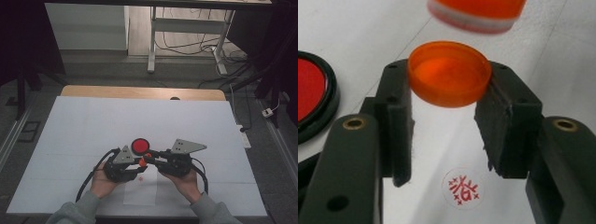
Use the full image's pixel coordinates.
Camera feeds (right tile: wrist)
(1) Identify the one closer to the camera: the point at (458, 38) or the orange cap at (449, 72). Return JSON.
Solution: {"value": "orange cap at (449, 72)"}
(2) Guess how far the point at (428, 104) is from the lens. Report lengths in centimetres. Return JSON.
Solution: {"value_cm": 18.0}
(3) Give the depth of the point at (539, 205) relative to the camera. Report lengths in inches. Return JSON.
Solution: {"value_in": 3.2}
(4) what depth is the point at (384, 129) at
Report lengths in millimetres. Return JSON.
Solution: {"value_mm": 79}
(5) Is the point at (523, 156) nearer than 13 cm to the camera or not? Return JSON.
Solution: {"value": true}
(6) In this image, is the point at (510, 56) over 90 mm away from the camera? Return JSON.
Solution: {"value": true}
